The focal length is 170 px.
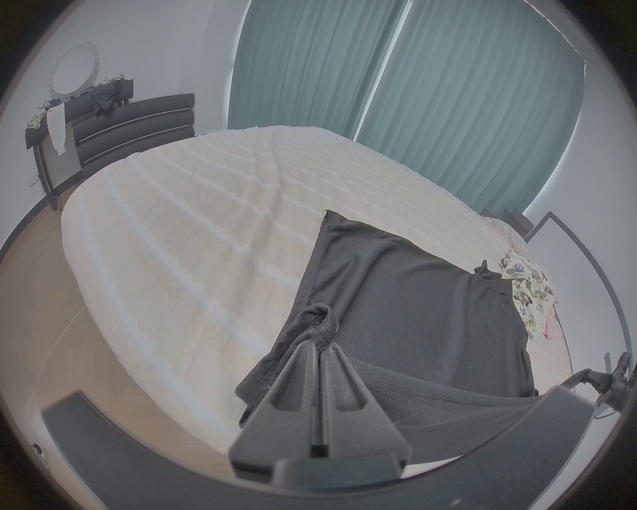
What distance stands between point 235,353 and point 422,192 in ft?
2.85

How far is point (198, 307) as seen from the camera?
14.8cm

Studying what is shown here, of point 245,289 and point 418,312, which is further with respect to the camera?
point 418,312

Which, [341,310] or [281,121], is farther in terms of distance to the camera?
[281,121]

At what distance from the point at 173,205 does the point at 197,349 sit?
23.1cm

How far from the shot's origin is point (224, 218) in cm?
23.9

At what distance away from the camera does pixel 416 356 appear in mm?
171

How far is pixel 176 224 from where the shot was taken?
0.20 m

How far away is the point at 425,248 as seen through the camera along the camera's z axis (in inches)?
13.79

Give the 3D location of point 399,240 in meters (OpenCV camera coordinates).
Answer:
(0.154, -0.027, 0.308)

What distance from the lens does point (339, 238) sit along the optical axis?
0.28 m

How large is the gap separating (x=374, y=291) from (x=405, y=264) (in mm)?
102

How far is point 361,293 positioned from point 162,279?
9.35 inches

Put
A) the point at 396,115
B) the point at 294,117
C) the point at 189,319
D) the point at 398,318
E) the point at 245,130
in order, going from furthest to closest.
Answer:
the point at 294,117
the point at 396,115
the point at 245,130
the point at 398,318
the point at 189,319

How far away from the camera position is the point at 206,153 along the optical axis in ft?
1.22

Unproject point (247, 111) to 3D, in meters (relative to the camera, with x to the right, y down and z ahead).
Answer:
(-0.780, -1.596, 1.490)

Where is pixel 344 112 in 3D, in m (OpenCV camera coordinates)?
(0.231, -1.251, 1.234)

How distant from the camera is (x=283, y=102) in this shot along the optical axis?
1.33 metres

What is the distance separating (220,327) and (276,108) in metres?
2.02

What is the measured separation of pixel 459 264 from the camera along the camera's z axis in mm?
359

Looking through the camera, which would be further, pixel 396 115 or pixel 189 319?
pixel 396 115

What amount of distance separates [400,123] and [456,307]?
60.56 inches

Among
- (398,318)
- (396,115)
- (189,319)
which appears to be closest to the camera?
(189,319)
